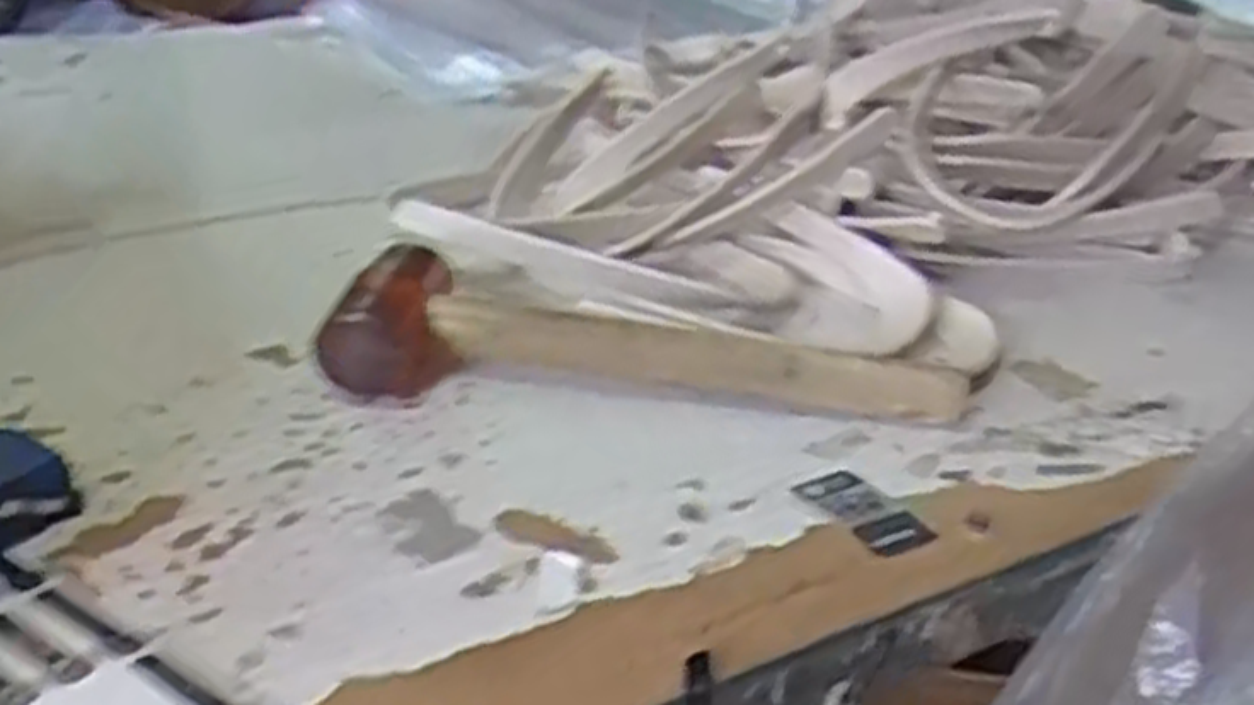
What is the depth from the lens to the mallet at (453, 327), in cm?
62.6
